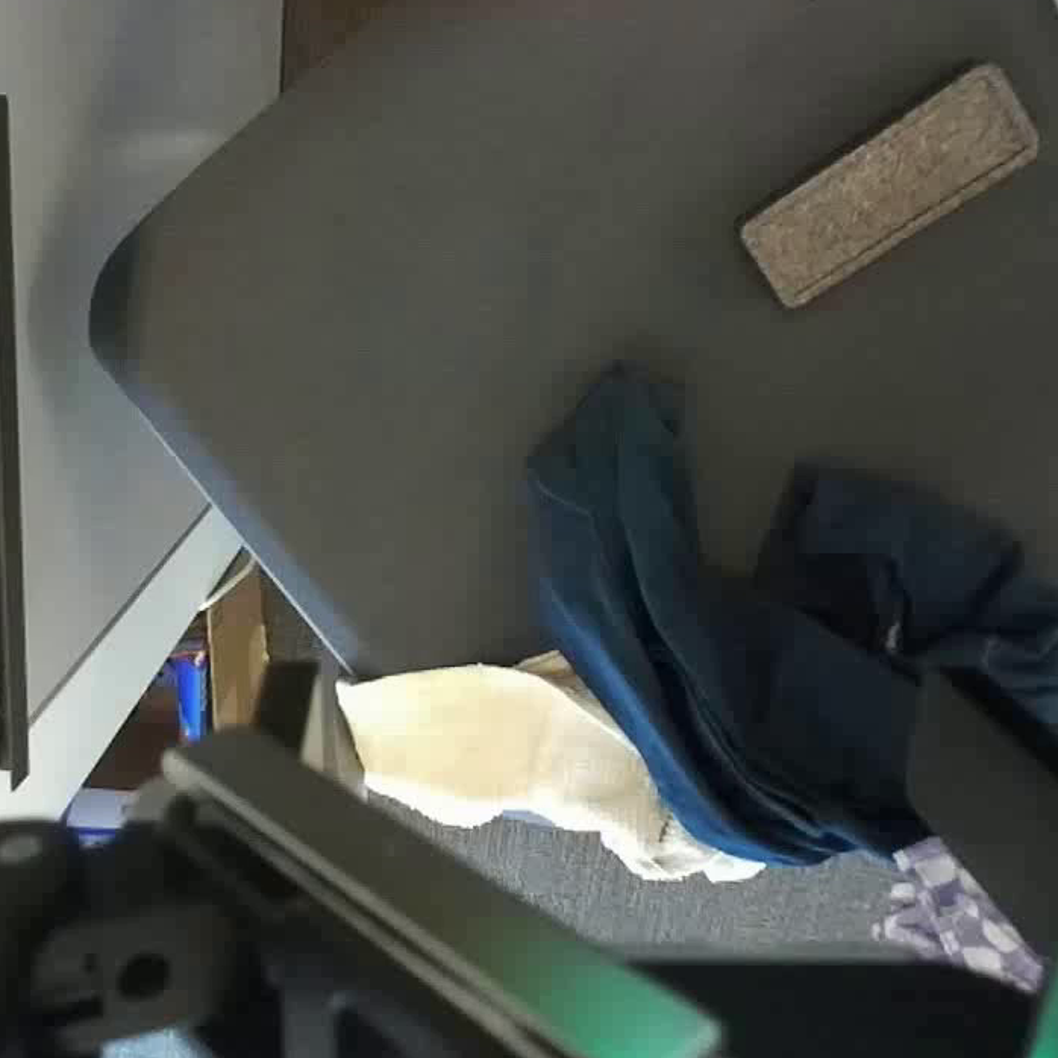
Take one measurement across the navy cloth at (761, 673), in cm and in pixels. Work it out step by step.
True size ≈ 21.4 cm
Edges: (693, 834), (849, 471)
Size in pixels = √((849 − 693)² + (834 − 471)²) = 395 px
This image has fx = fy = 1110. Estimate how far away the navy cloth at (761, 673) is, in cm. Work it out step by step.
Distance from the camera = focal length × true size ÷ size in pixels = 1110 × 21.4 ÷ 395 = 60.1 cm
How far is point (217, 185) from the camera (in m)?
0.581
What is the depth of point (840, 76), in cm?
49.2
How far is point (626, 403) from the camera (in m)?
0.572
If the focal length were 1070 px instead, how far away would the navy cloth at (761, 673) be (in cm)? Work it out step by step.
Distance from the camera = focal length × true size ÷ size in pixels = 1070 × 21.4 ÷ 395 = 58.0 cm
